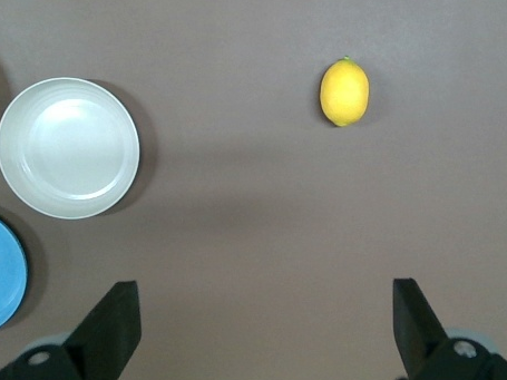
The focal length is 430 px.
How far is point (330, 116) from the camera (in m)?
0.579
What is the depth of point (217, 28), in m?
0.607
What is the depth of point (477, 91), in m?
0.614
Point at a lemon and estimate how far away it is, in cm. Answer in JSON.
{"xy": [343, 87], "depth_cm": 55.5}
